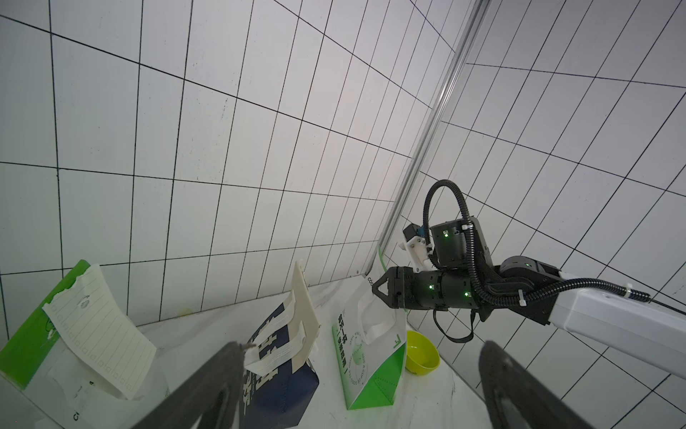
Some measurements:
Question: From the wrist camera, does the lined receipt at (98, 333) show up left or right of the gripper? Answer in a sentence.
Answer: Measured against the claw, the lined receipt at (98, 333) lies left.

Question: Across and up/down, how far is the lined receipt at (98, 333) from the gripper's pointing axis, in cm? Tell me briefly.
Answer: Shift 26.8 cm to the left and 12.8 cm down.

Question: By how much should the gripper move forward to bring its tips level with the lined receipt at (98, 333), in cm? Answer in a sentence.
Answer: Along where the gripper points, the separation between its tips and the lined receipt at (98, 333) is 11.1 cm.

